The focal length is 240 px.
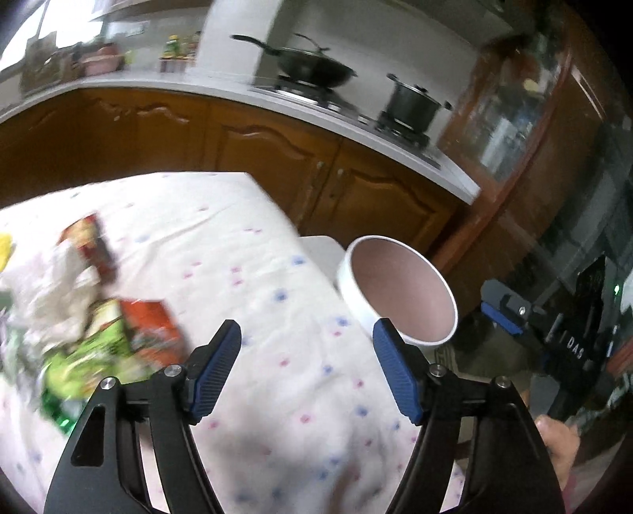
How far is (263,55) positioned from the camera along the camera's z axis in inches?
28.76

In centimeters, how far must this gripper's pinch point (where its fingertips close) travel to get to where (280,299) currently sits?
13.4

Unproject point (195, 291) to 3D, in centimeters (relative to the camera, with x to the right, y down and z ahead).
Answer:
(-11.2, 3.2, 23.2)

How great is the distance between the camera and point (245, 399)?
0.174 meters

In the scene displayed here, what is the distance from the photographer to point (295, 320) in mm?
248

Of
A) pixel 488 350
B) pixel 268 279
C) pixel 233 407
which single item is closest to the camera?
pixel 233 407

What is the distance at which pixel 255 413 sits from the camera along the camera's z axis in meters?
0.168

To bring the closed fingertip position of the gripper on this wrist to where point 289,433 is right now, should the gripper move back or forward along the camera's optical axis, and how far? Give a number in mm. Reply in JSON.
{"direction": "forward", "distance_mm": 33}

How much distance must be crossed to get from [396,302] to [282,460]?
36.1 cm

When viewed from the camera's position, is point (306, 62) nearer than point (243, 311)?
No

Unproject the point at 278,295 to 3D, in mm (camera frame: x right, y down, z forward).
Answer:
(-29, 38, 264)

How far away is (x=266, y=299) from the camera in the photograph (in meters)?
0.255

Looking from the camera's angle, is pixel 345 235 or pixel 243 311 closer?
pixel 243 311

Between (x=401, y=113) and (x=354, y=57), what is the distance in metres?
0.423

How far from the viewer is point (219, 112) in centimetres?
64.5

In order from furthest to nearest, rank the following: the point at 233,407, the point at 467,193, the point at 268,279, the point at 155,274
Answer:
the point at 467,193, the point at 268,279, the point at 155,274, the point at 233,407

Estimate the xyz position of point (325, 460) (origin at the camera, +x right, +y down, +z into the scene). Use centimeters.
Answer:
(1.7, 16.6, 15.1)

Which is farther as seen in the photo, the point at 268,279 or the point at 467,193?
the point at 467,193

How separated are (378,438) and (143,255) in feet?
1.022

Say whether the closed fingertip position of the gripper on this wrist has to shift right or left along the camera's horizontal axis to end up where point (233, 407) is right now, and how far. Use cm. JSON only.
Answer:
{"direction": "left", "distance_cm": 5.8}

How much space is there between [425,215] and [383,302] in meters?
0.442

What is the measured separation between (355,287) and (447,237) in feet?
2.302

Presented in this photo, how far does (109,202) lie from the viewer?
268 mm

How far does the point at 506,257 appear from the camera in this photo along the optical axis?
61.5cm

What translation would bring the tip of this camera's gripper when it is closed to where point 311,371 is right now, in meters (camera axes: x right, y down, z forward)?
(0.006, 0.069, 0.081)

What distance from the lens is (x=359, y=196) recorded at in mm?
749

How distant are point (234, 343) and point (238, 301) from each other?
0.143 metres
